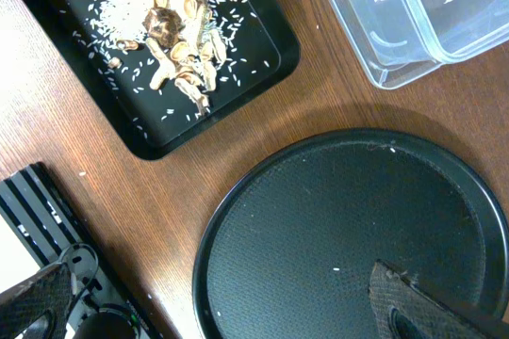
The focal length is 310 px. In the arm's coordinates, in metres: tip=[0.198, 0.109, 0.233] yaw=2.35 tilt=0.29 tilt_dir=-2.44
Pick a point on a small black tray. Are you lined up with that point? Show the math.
Small black tray: pixel (149, 141)
Going straight down, the gripper lands at: (218, 162)
Gap right in the image ≈ -0.075 m
Gap up in the image ≈ 0.024 m
Image right, in the arm's axes = (cos(yaw), sin(yaw)) = (cos(2.35), sin(2.35)) = (-0.703, 0.711)
Image up, in the arm's axes = (-sin(yaw), cos(yaw)) = (-0.711, -0.703)
Move = gap right * image right + gap up * image up = -0.075 * (-0.703, 0.711) + 0.024 * (-0.711, -0.703) = (0.036, -0.070) m
New position = tip + move = (0.198, 0.109) + (0.036, -0.070) = (0.234, 0.039) m
Distance to move = sqrt(0.036^2 + (-0.070)^2) = 0.079 m
Lined up (within 0.02 m)? 0.079 >= 0.02, so no
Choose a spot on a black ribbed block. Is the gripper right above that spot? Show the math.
Black ribbed block: pixel (36, 217)
Going straight down, the gripper lands at: (218, 162)
Gap right in the image ≈ -0.200 m
Gap up in the image ≈ -0.059 m
Image right, in the arm's axes = (cos(yaw), sin(yaw)) = (cos(2.35), sin(2.35)) = (-0.703, 0.711)
Image up, in the arm's axes = (-sin(yaw), cos(yaw)) = (-0.711, -0.703)
Move = gap right * image right + gap up * image up = -0.200 * (-0.703, 0.711) + (-0.059) * (-0.711, -0.703) = (0.183, -0.101) m
New position = tip + move = (0.198, 0.109) + (0.183, -0.101) = (0.381, 0.008) m
Distance to move = sqrt(0.183^2 + (-0.101)^2) = 0.209 m
Lined up (within 0.02 m)? 0.209 >= 0.02, so no
